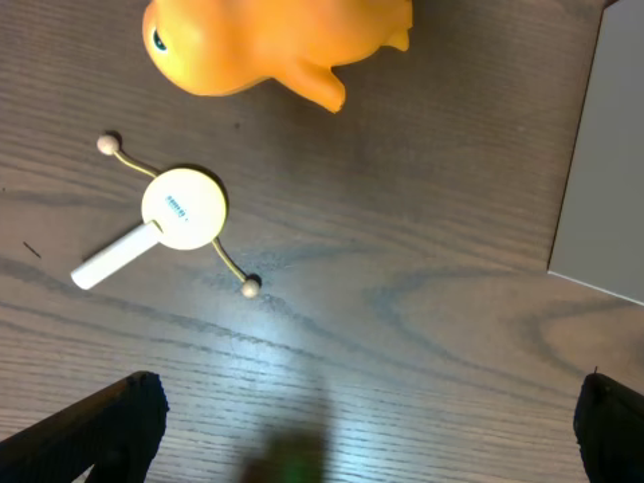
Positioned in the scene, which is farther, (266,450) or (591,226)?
(266,450)

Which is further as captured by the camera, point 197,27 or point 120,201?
point 120,201

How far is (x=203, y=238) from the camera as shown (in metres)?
0.28

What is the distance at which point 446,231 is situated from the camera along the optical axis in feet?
0.96

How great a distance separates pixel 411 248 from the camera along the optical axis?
29.3 centimetres

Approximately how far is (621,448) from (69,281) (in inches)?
12.01

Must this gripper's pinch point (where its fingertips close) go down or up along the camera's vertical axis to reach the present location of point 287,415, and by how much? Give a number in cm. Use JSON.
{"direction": "down", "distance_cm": 8.6}

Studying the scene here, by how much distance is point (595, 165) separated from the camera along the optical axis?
0.27 metres

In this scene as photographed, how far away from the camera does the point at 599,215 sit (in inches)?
10.07

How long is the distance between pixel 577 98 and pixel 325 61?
7.23 inches

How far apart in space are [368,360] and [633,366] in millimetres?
205

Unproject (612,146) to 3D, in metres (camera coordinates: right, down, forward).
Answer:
(0.180, -0.059, 0.253)

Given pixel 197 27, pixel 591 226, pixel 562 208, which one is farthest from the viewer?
pixel 562 208

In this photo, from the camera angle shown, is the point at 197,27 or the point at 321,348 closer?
the point at 197,27

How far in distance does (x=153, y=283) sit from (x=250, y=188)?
0.09 metres

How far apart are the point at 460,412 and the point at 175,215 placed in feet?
0.78

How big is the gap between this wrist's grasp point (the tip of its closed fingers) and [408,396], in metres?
0.23

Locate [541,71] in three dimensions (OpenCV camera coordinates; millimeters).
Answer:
(149, -115, 282)

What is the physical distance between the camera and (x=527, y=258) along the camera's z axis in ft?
0.97

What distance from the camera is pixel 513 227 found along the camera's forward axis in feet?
0.96

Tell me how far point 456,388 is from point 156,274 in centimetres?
22.0

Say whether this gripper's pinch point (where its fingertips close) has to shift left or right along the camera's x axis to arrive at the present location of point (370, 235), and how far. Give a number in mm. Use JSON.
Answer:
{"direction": "right", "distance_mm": 25}

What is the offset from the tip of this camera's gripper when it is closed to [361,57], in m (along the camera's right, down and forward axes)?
(0.014, -0.134, 0.141)

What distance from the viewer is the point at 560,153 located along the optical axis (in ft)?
0.94

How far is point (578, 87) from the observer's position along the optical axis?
284mm

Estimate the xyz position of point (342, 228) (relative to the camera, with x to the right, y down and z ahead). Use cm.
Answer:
(1.4, -0.8, 29.1)

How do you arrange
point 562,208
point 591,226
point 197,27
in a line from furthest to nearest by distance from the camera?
1. point 562,208
2. point 591,226
3. point 197,27
